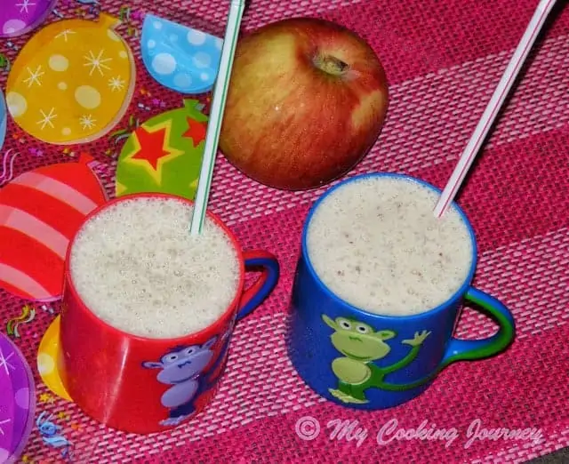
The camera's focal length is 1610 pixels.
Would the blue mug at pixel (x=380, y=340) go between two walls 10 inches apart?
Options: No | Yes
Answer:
Yes
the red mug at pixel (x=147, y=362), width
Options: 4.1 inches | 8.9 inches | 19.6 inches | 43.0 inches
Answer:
4.1 inches
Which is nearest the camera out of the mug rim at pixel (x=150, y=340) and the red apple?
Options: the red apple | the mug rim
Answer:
the mug rim
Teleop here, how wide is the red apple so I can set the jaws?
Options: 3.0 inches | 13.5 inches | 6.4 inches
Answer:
3.0 inches
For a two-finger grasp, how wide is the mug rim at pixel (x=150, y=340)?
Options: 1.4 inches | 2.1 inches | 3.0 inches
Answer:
3.0 inches
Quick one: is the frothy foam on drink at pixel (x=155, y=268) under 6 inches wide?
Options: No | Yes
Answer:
Yes
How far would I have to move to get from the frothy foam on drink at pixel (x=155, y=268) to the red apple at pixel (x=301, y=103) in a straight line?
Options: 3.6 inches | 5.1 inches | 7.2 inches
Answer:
5.1 inches
